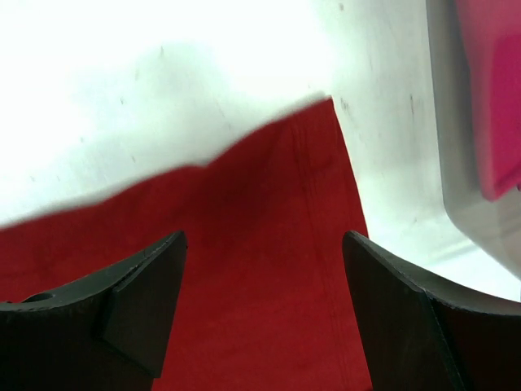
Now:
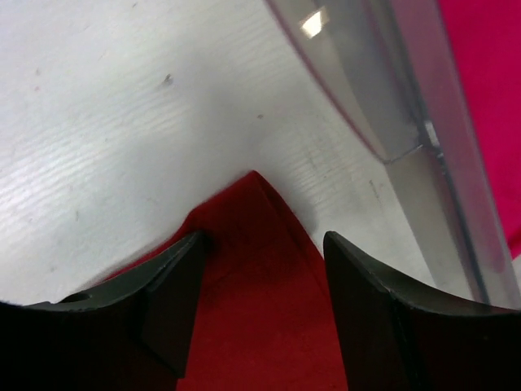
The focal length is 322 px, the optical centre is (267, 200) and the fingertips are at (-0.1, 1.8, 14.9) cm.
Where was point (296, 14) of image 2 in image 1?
out of view
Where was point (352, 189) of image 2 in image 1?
[394, 103]
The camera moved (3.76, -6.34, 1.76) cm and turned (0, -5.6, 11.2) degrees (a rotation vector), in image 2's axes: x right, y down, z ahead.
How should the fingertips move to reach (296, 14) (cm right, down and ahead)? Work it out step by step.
In image 1: out of view, so can't triangulate
Depth by eye ≈ 13.2 cm
Right of the camera = (x − centre x) × depth ÷ focal length = (296 − 267) × 13.2 ÷ 322 = 1.2 cm
Down from the camera = (y − centre y) × depth ÷ focal length = (14 − 200) × 13.2 ÷ 322 = -7.6 cm
From the fingertips = (right, down, depth) − fingertips = (1.2, -7.6, 13.2) − (-0.1, 1.8, 14.9) = (1.3, -9.4, -1.7) cm
Between the fingers? no
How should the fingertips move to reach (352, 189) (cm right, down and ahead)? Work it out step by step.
In image 1: (394, 103)
Lens distortion: small
With the camera's turn undone = (394, 103) rotated by (0, 5.6, -11.2) degrees = (409, 72)
Disparity in y = 72 − 189 = -117 px
Pixels from centre = 72 − 200 = -128 px
Depth = (focal length × move down − pixels from centre × move ahead) ÷ disparity = (322 × (-6.34) − (-128) × 1.76) ÷ (-117) = (-2041.48 − (-225.28)) ÷ (-117) = -1816.2 ÷ (-117) = 15.5 cm
Right of the camera = (x − centre x) × depth ÷ focal length = (352 − 267) × 15.5 ÷ 322 = 4.1 cm
Down from the camera = (y − centre y) × depth ÷ focal length = (189 − 200) × 15.5 ÷ 322 = -0.5 cm
From the fingertips = (right, down, depth) − fingertips = (4.1, -0.5, 15.5) − (-0.1, 1.8, 14.9) = (4.2, -2.3, 0.6) cm
Between the fingers? no
